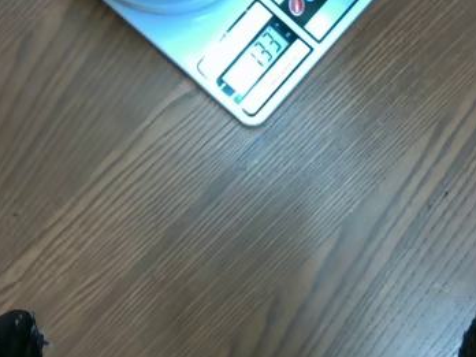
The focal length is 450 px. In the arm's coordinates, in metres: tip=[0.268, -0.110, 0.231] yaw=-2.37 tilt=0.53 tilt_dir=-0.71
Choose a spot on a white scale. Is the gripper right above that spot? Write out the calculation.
White scale: pixel (246, 28)
Going straight down, the gripper lands at: (270, 246)
Error right in the image ~ -0.018 m
Error up in the image ~ 0.157 m
Image right, in the arm's axes = (cos(yaw), sin(yaw)) = (cos(-2.37), sin(-2.37)) = (-0.717, -0.697)
Image up, in the arm's axes = (-sin(yaw), cos(yaw)) = (0.697, -0.717)
Move = error right * image right + error up * image up = -0.018 * (-0.717, -0.697) + 0.157 * (0.697, -0.717) = (0.122, -0.100) m
Target = tip + move = (0.268, -0.110) + (0.122, -0.100) = (0.390, -0.210) m
Length of the move = sqrt(0.122**2 + (-0.100)**2) = 0.158 m
Lined up (within 0.02 m)? 0.158 >= 0.02, so no
